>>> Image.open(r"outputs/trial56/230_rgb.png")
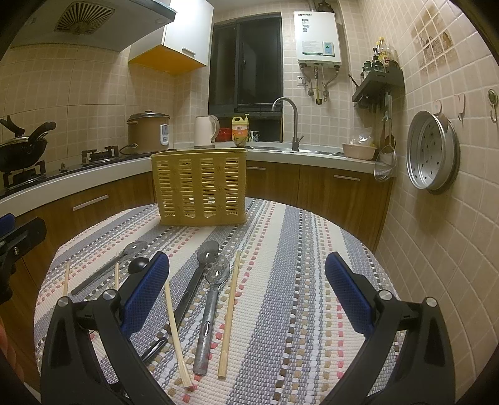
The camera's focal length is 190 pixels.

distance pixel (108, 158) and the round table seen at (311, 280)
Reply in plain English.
The distance separating pixel (108, 158) and the round table seen at (311, 280) is roughly 0.919 m.
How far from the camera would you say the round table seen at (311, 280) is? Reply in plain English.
The round table seen at (311, 280) appears at a camera distance of 0.237 m.
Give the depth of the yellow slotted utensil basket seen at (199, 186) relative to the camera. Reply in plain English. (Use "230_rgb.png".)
The camera sees the yellow slotted utensil basket seen at (199, 186) at a depth of 0.350 m.
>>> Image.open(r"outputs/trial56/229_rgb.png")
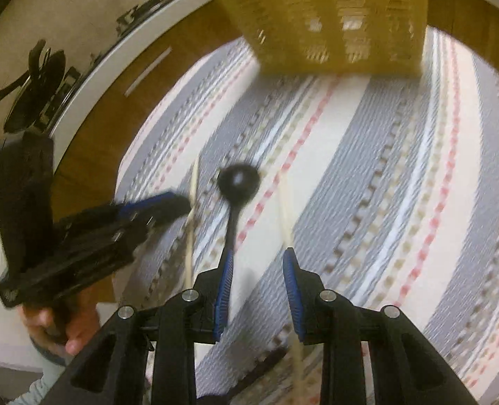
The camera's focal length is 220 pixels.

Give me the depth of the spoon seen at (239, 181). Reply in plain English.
The estimated depth of the spoon seen at (239, 181) from the camera is 0.173 m.
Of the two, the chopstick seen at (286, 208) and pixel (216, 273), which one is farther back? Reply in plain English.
Measured from the camera, the farther of the chopstick seen at (286, 208) and pixel (216, 273) is the chopstick seen at (286, 208).
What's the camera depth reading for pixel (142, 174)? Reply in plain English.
From the viewpoint of this photo, pixel (142, 174) is 0.255 m away.
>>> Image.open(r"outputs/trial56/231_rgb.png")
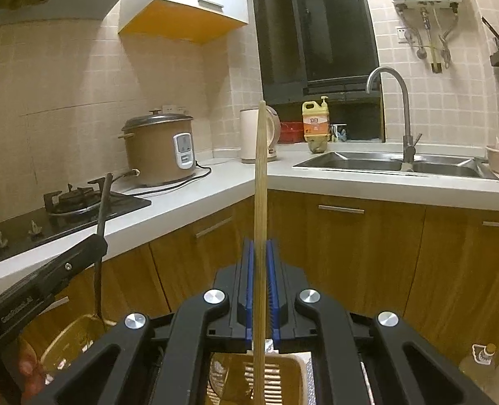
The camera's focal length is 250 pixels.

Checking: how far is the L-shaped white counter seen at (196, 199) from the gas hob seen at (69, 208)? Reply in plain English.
Between the L-shaped white counter seen at (196, 199) and the gas hob seen at (69, 208), the distance is 0.389 m.
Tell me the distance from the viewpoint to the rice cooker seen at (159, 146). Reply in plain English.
From the viewpoint of this photo, the rice cooker seen at (159, 146) is 0.790 m away.
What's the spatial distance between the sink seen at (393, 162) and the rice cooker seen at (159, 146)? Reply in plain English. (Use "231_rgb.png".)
The Euclidean distance from the sink seen at (393, 162) to the rice cooker seen at (159, 146) measures 0.893 m.
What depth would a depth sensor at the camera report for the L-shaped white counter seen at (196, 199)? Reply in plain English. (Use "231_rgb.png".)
The L-shaped white counter seen at (196, 199) appears at a camera distance of 0.632 m.
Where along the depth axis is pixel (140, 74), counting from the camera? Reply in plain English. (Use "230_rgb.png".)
Pixel (140, 74) lies at roughly 1.019 m from the camera.
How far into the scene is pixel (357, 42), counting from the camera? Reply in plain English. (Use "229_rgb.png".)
The depth at pixel (357, 42) is 0.136 m.
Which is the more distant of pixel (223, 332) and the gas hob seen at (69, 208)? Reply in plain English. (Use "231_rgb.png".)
Of pixel (223, 332) and the gas hob seen at (69, 208), the more distant from the viewpoint is the gas hob seen at (69, 208).
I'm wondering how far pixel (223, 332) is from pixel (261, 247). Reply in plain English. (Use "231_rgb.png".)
Measured point to point, pixel (261, 247) and pixel (223, 332) are 0.050 m apart.
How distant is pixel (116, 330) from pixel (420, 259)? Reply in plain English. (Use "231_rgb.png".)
The distance separating pixel (420, 259) and pixel (116, 330) is roughly 0.768 m.
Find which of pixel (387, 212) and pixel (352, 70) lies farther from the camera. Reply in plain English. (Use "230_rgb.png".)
From the camera's viewpoint, the farther of pixel (387, 212) and pixel (352, 70) is pixel (352, 70).
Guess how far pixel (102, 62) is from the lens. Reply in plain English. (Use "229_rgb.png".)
The camera is separated from pixel (102, 62) by 0.290 m.
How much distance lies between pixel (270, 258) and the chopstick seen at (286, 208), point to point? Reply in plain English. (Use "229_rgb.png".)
Between pixel (270, 258) and the chopstick seen at (286, 208), the distance is 0.040 m.
